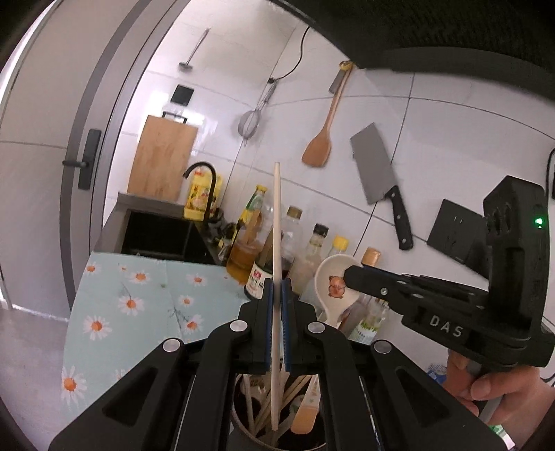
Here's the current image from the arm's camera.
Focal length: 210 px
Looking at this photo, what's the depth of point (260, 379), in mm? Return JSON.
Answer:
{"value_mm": 173}
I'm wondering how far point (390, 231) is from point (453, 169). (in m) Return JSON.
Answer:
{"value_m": 0.181}
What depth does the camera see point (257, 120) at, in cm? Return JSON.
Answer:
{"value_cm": 83.5}
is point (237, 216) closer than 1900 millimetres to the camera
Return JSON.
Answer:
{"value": true}
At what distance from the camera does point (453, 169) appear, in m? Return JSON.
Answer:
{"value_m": 0.283}
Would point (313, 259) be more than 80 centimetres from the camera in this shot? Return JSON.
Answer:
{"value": false}
